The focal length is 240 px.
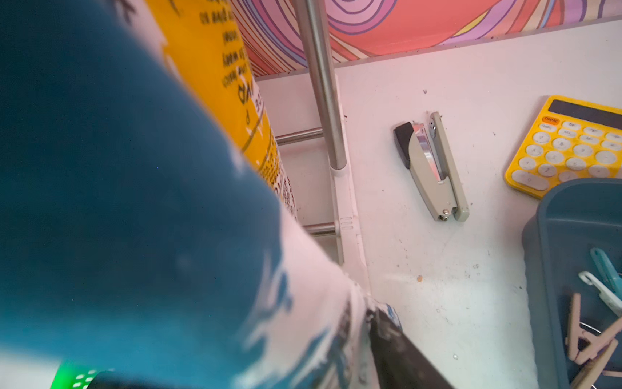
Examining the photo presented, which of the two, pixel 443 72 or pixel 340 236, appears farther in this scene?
pixel 443 72

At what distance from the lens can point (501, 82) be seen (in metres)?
0.42

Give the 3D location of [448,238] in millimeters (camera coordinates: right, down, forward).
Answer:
(173, 52, 336)

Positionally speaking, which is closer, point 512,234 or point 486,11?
point 512,234

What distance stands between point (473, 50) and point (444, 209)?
0.30 m

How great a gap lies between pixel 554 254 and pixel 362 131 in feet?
0.90

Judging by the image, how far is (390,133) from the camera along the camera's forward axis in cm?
41.9

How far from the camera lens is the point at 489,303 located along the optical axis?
300 millimetres

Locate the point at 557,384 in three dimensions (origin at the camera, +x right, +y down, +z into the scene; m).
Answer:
(0.192, 0.139, 0.222)

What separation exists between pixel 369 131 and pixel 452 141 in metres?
0.12

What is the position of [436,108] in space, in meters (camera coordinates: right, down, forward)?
(0.201, -0.131, 0.420)

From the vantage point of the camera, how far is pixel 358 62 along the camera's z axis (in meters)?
0.53

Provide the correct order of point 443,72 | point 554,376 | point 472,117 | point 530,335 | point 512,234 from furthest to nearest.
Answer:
point 443,72 → point 472,117 → point 512,234 → point 530,335 → point 554,376

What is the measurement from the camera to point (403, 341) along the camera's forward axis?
8.2 centimetres

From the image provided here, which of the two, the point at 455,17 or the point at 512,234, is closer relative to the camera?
the point at 512,234

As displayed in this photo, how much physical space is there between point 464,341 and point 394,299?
7.5 centimetres

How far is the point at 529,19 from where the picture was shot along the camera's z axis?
454 millimetres

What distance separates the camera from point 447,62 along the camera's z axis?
17.90 inches

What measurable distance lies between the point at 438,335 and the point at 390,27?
1.573 ft

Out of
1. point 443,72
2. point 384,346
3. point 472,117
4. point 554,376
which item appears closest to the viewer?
point 384,346

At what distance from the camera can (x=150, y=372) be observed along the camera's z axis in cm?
8.4

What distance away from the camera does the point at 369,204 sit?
376 millimetres

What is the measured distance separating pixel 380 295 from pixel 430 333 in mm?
61
